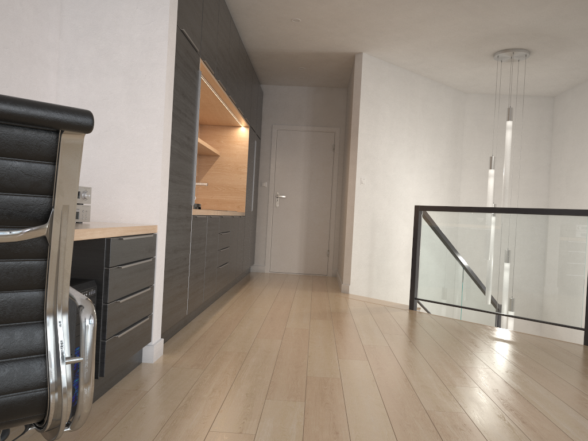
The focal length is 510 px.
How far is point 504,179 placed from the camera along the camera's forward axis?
17.5 feet

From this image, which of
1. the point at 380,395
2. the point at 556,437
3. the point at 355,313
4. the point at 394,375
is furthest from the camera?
the point at 355,313

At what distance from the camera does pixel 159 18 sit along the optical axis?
2.76 meters

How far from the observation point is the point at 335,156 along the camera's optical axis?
23.9 feet

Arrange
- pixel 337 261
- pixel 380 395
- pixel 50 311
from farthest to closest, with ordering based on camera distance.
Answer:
1. pixel 337 261
2. pixel 380 395
3. pixel 50 311

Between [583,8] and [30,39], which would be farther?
[583,8]

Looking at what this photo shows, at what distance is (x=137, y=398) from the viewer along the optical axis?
224 cm

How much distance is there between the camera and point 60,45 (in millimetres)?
2785

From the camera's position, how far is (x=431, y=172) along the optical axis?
6700 mm

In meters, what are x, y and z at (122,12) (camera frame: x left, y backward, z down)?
(0.93, -2.77, -1.13)

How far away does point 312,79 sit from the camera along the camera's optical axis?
6.91 metres

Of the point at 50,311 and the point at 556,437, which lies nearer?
the point at 50,311

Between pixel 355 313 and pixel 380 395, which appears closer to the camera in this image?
pixel 380 395

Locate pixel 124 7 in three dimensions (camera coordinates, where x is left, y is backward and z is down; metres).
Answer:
(0.92, -2.77, -1.16)

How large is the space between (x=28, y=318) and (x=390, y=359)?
2.52 m

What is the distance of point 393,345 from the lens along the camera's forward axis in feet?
11.3

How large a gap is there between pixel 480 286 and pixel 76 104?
3440 mm

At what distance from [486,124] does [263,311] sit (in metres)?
4.61

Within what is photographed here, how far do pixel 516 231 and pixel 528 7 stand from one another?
6.23 ft

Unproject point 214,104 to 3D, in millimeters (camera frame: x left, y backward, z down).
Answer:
(772, -4945, -1123)

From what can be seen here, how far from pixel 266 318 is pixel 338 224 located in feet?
11.1

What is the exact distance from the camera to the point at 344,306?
15.9ft

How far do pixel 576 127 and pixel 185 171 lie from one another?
5.43 m
